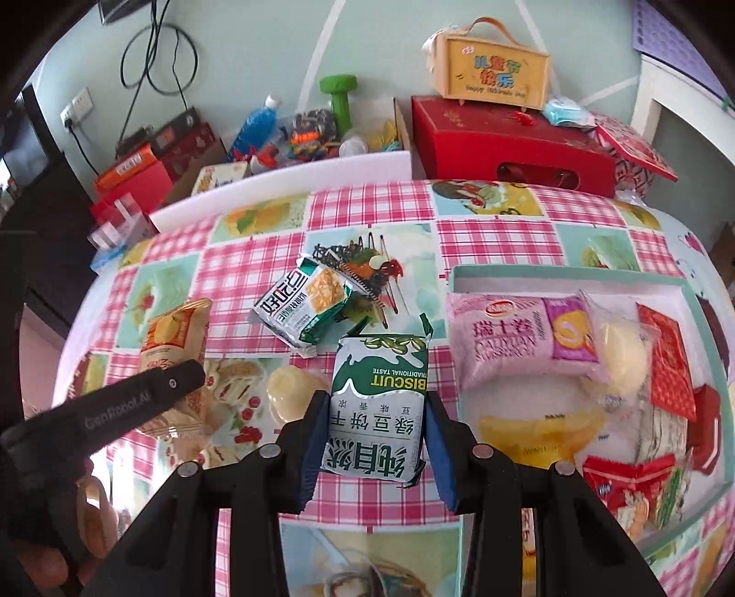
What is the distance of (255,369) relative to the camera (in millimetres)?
207

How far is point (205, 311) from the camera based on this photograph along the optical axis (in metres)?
0.175

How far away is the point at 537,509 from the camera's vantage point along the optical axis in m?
0.061

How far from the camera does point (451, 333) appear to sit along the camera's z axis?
0.553 ft

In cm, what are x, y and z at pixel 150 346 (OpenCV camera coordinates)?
(-14.7, 1.5, 14.5)

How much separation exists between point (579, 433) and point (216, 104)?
30.84 inches

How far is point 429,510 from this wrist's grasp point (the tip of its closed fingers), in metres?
0.086

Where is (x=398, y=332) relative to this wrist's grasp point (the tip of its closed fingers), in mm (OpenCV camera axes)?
(18, -30, 82)

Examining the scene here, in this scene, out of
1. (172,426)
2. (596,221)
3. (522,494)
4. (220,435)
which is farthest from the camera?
(596,221)

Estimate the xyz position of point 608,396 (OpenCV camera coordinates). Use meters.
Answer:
(0.143, 0.044, 0.123)

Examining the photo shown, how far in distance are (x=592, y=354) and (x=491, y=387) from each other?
0.235ft

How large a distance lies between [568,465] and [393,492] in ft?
0.382

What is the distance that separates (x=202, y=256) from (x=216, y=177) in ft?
0.804

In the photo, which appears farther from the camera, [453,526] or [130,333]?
[130,333]

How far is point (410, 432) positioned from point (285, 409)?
8.6 cm

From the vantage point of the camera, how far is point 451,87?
0.350 meters

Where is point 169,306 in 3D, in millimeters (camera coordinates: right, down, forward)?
(-221, -19, 250)

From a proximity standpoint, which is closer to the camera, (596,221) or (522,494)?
(522,494)

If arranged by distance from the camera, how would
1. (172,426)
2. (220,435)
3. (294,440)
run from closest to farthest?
(294,440) → (172,426) → (220,435)

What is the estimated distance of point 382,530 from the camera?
5.49 inches

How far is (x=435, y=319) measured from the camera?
0.213 metres

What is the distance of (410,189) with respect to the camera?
0.903 ft

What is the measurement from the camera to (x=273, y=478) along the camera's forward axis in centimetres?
7.0

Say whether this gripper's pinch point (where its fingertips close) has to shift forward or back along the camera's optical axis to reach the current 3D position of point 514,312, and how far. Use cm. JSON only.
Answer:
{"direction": "forward", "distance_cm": 2.0}

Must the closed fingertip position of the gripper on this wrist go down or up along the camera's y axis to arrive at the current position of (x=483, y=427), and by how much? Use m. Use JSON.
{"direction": "down", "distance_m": 0.026}

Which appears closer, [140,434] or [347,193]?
[140,434]

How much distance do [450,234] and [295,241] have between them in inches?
5.82
